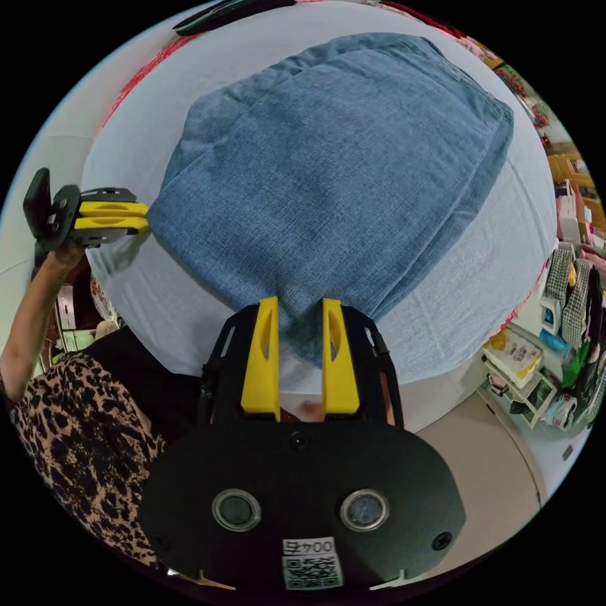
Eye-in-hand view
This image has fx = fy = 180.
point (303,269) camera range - 16.7 cm.
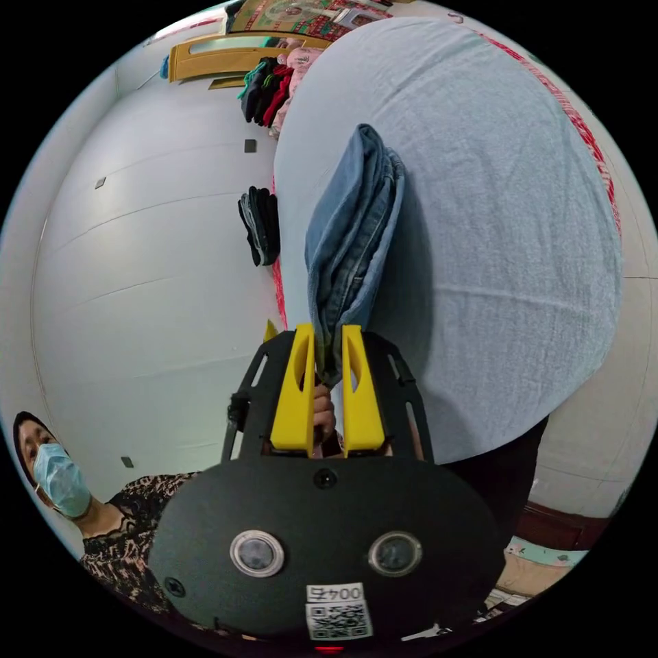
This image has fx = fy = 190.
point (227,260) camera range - 98.5 cm.
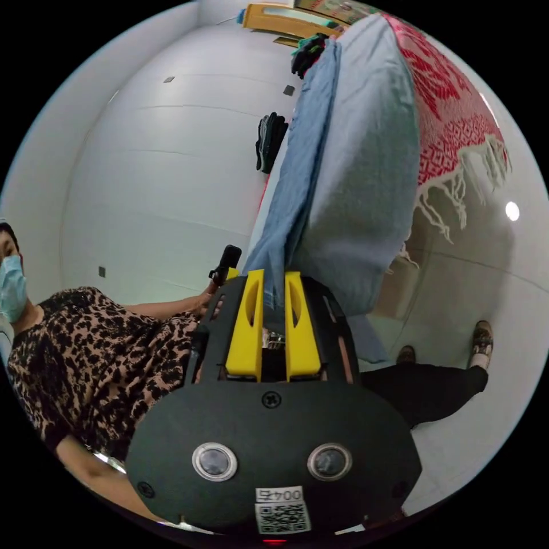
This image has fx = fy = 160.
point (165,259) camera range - 112.2 cm.
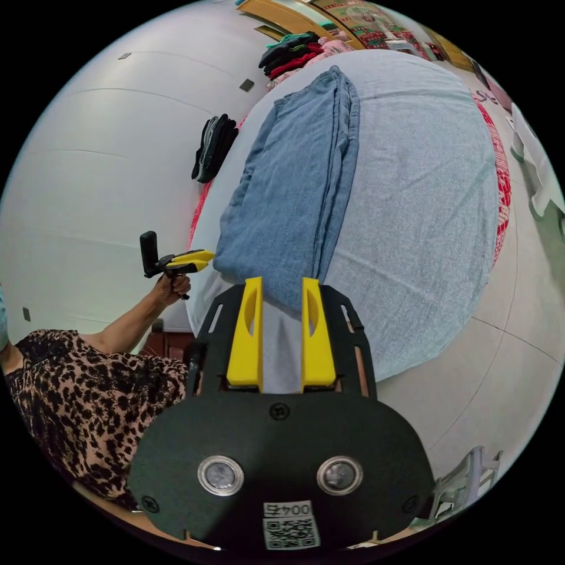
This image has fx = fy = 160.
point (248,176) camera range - 35.4 cm.
